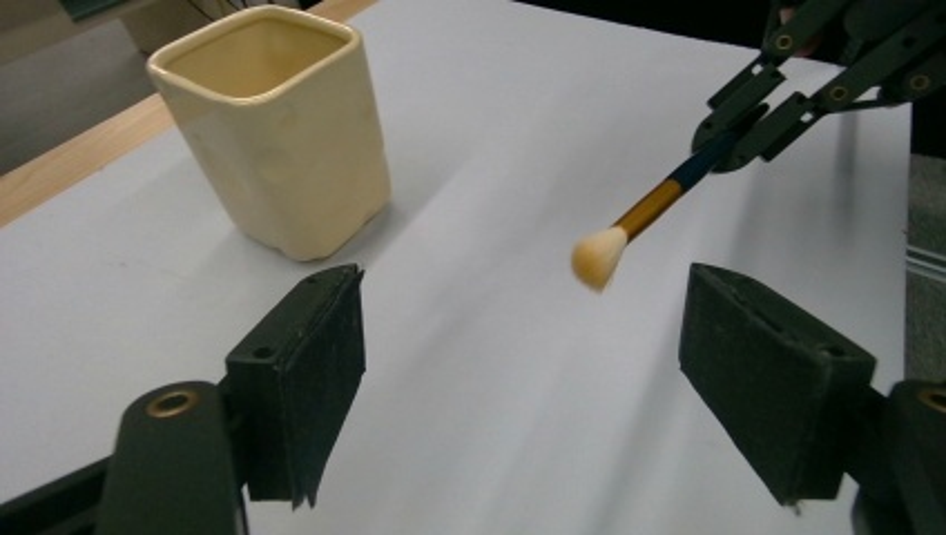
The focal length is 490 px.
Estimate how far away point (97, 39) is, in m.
1.84
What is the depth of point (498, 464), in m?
0.21
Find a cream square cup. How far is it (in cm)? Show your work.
Position in the image: (262, 79)
Edge pixels: (206, 173), (370, 82)
Apparent size = sqrt((370 - 206)^2 + (173 - 82)^2) = 188 px
Actual size ≈ 9.9 cm
Depth = focal length * actual size / apparent size = 490 * 9.9 / 188 = 25.8 cm
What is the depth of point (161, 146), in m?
0.37
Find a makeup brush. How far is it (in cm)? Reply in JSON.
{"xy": [596, 255], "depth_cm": 11.4}
